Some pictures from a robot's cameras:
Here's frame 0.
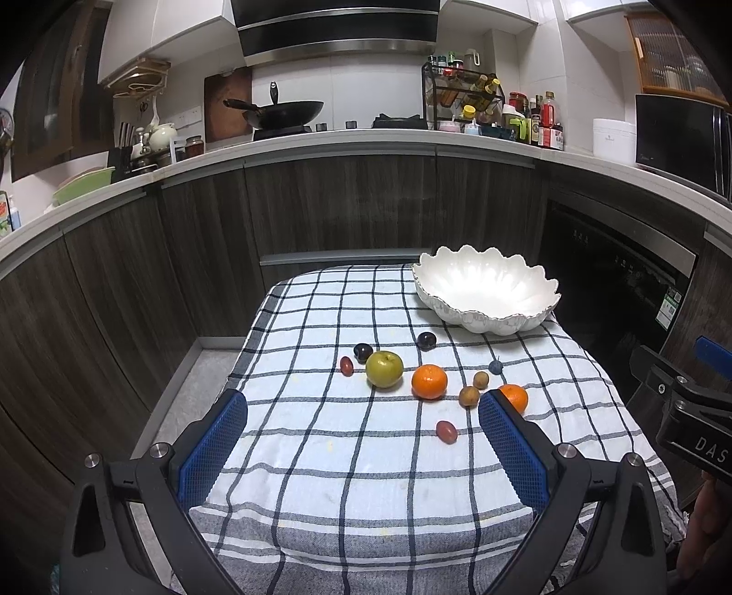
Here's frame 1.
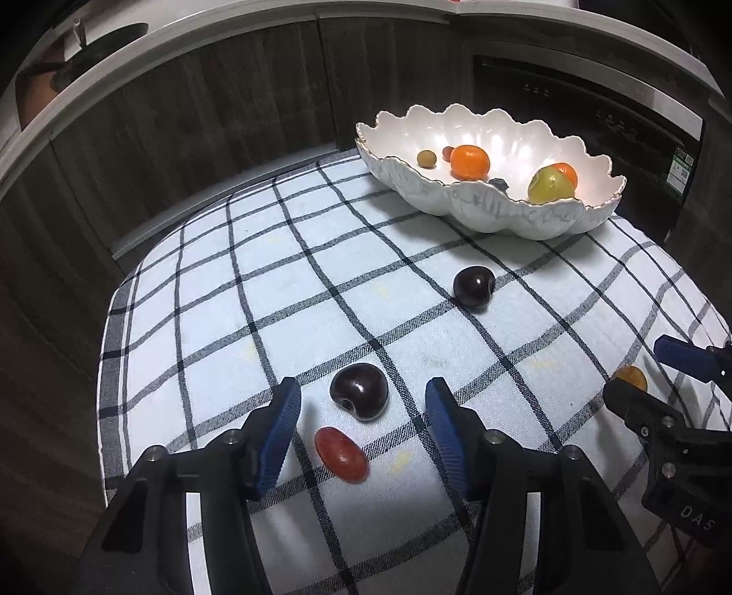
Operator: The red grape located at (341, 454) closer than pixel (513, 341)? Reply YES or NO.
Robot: YES
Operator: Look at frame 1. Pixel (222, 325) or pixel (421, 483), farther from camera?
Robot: pixel (222, 325)
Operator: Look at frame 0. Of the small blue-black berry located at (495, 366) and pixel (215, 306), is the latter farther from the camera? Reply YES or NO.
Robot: YES
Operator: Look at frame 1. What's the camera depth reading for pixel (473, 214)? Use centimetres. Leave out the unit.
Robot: 17.4
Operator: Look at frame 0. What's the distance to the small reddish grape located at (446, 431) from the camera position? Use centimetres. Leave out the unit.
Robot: 27.9
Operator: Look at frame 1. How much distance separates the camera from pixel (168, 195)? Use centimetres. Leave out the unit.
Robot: 45.2
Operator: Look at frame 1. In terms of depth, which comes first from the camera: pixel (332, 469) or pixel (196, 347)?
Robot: pixel (332, 469)
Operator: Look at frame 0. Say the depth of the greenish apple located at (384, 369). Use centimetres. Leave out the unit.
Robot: 33.9
